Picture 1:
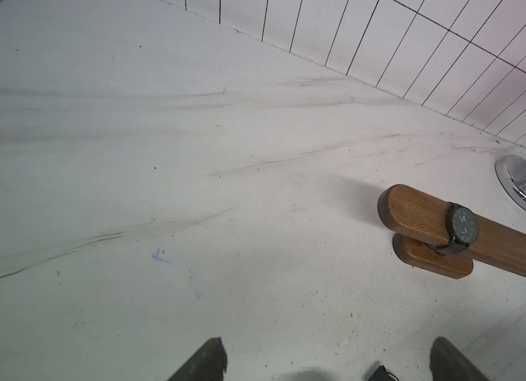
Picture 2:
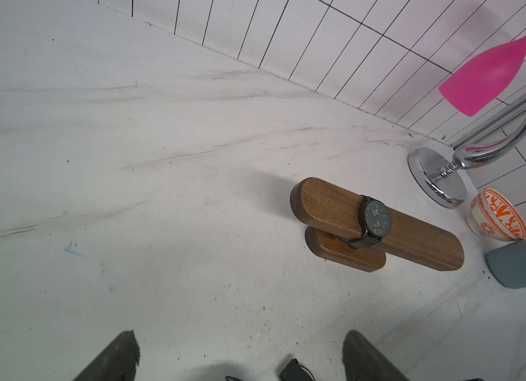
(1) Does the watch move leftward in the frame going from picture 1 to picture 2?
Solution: yes
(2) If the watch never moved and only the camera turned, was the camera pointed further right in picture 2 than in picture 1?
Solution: yes
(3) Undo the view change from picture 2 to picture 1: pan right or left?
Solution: right
